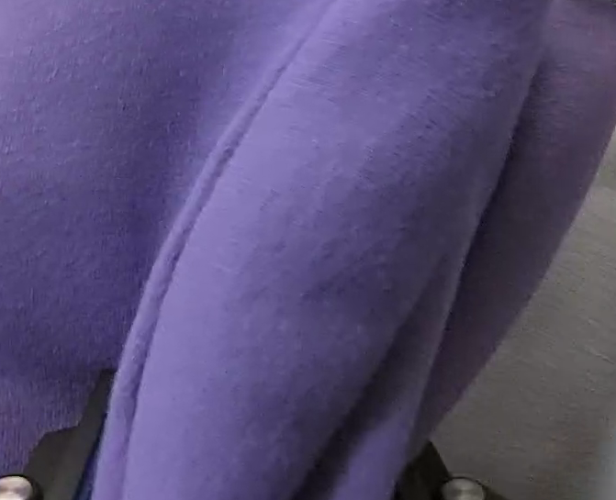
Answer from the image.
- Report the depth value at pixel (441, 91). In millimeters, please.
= 83
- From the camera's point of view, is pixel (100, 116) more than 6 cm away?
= Yes
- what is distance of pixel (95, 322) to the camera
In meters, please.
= 0.105
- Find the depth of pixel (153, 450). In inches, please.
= 2.9
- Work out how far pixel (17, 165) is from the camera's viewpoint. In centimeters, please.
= 11.1
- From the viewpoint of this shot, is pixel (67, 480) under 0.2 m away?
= Yes
